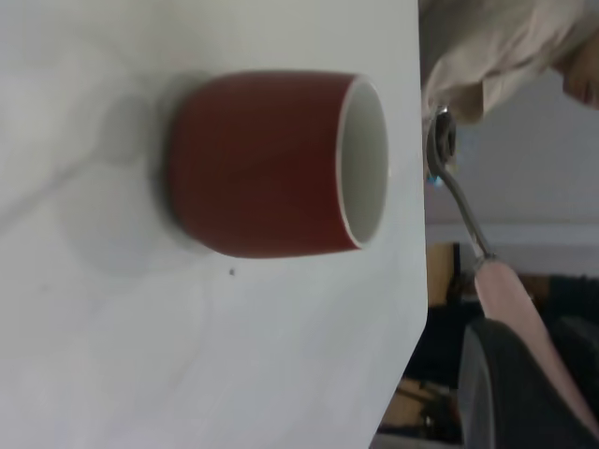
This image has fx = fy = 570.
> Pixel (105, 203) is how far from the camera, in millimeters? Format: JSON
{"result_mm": 243}
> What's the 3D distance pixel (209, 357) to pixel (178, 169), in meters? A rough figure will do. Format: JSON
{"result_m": 0.11}
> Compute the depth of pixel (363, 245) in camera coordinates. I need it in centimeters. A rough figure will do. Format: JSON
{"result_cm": 26}
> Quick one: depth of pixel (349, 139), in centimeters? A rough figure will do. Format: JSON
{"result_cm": 29}
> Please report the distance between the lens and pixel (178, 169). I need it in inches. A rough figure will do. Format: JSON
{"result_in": 10}
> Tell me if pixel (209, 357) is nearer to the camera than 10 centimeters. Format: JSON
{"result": false}
